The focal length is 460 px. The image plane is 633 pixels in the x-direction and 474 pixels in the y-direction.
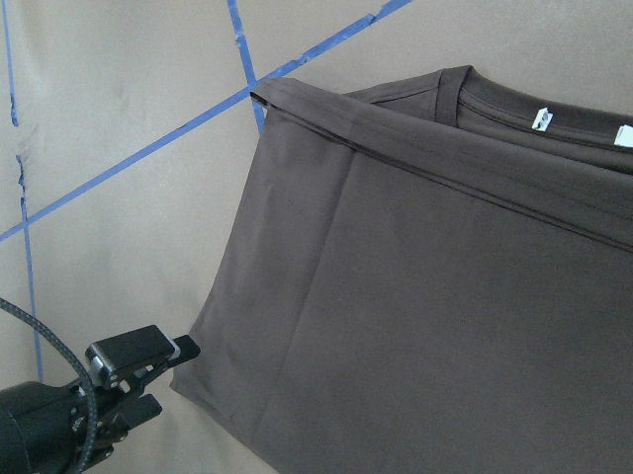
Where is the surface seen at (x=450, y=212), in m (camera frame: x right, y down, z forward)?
(0.096, -0.016, 0.330)

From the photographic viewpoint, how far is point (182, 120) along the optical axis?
47.4cm

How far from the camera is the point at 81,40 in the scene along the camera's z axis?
22.86 inches

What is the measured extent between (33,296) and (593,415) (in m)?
0.618

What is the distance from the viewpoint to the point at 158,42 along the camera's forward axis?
50.3 cm

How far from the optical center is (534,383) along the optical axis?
0.294m

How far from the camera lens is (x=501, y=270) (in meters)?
0.310

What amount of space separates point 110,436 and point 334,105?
31.1cm

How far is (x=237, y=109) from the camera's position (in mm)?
438

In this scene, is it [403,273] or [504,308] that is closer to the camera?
[504,308]

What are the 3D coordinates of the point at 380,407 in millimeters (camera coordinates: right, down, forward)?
(47, 129, 344)

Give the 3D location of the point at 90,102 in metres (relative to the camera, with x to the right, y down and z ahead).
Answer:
(-0.278, -0.164, 0.560)

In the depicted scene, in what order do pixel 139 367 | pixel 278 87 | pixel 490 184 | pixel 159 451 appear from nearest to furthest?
pixel 490 184, pixel 139 367, pixel 278 87, pixel 159 451

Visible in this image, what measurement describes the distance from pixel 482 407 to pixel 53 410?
0.945 ft

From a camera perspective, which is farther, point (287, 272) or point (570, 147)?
point (287, 272)

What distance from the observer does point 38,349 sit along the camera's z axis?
57.3 cm

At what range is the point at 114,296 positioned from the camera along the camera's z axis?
508 mm

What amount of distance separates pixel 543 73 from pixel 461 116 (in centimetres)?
5.8

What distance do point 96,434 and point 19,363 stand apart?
1.175 feet

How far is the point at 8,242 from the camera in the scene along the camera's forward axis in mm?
628

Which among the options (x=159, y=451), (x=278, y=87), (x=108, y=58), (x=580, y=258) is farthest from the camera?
(x=108, y=58)

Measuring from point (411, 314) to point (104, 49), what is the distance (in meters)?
0.486

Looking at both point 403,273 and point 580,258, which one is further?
point 403,273
